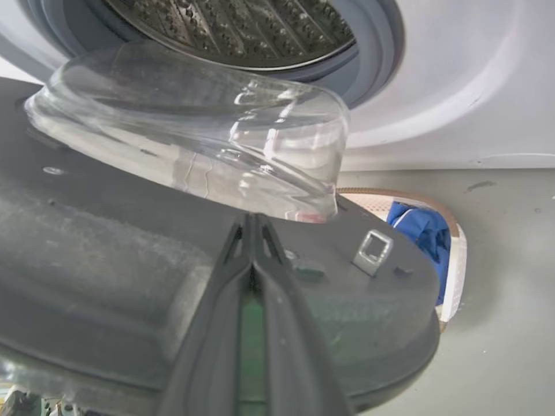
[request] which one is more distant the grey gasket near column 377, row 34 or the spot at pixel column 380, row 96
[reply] The spot at pixel column 380, row 96.
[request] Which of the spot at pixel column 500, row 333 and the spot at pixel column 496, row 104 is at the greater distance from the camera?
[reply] The spot at pixel column 500, row 333.
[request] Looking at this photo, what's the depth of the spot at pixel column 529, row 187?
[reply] Roughly 494 mm.
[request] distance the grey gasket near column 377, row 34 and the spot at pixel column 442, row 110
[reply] Roughly 134 mm.
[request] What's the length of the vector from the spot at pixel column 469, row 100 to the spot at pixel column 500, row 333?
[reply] Roughly 423 mm.
